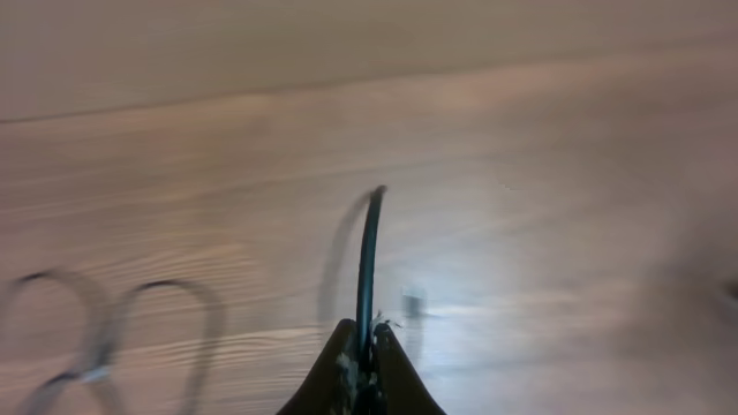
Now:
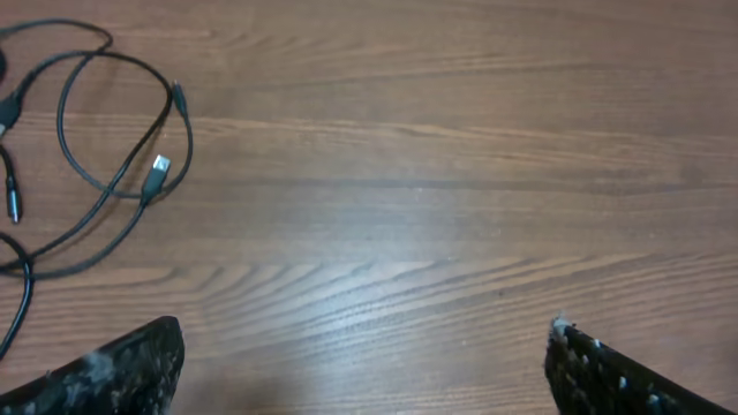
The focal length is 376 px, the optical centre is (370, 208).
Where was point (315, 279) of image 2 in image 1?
out of view
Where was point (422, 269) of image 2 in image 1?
out of view
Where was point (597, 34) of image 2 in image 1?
[609, 161]
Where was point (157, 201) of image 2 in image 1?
out of view
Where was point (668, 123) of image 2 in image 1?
[696, 257]
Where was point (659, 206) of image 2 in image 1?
[691, 361]
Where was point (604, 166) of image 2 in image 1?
[625, 322]
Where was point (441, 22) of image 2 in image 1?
[446, 187]
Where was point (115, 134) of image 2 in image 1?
[181, 361]
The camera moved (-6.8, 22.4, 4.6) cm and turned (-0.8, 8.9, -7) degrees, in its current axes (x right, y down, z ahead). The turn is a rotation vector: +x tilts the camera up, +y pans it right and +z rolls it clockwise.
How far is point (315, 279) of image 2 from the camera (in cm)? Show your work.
Same point in image 1: out of view, so can't triangulate
Estimated depth: about 35.7 cm
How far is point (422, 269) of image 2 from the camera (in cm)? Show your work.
Same point in image 1: out of view, so can't triangulate
Estimated depth: about 38.0 cm
